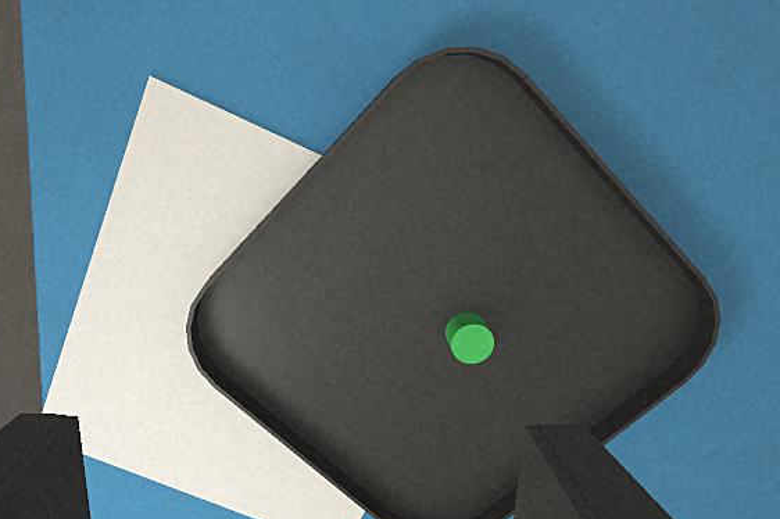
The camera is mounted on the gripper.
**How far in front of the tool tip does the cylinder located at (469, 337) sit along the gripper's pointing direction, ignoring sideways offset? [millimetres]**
249

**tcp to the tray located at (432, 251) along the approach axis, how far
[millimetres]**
269

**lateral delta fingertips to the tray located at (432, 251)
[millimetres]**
right by 59

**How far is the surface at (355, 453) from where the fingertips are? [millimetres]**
317

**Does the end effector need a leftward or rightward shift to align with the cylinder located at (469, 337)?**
right

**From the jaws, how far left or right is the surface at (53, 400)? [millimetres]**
left by 189

